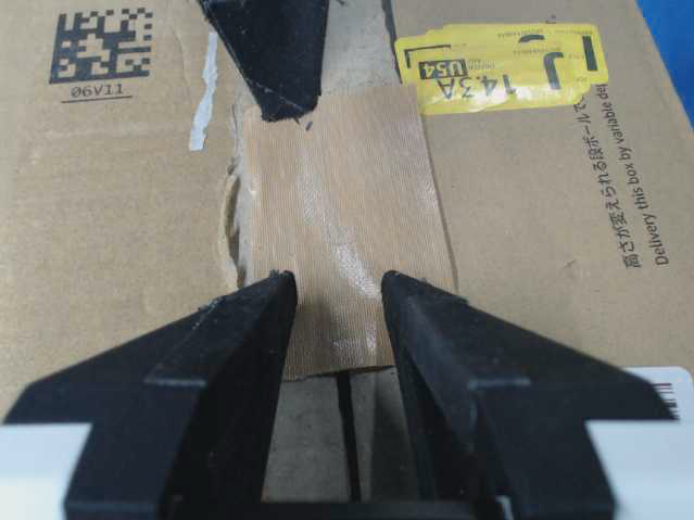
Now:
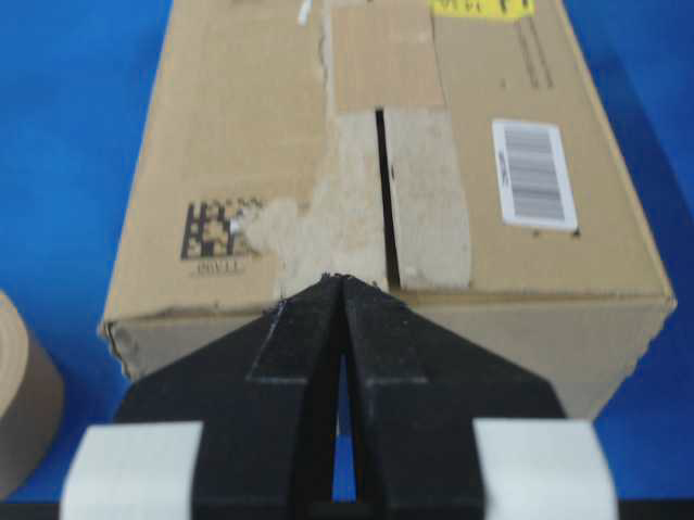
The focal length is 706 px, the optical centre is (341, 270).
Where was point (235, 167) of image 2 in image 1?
out of view
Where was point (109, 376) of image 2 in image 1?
out of view
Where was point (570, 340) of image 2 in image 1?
out of view
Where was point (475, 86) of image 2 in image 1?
[522, 281]
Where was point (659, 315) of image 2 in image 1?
out of view
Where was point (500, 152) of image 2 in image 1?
hidden
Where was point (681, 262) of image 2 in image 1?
out of view
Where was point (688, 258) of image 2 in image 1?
out of view
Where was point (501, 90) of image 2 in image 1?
[570, 286]
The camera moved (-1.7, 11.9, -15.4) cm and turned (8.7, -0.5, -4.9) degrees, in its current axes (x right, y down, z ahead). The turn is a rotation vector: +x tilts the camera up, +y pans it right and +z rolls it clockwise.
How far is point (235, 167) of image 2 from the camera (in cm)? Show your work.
Match in image 1: out of view, so can't triangulate
Estimated depth ≈ 29.4 cm
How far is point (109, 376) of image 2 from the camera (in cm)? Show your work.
Match in image 1: out of view, so can't triangulate
Estimated depth ≈ 36.0 cm
